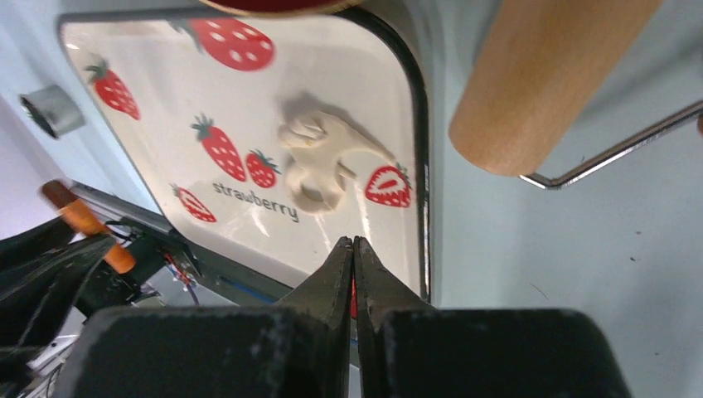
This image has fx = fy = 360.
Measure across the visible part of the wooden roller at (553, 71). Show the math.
True size ≈ 3.8 cm
Edges: (492, 26), (589, 98)
Size in pixels = √((589 - 492)² + (98 - 26)²) = 121 px
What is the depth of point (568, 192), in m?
0.165
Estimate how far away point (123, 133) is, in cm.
37.9
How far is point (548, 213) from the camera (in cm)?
17.7
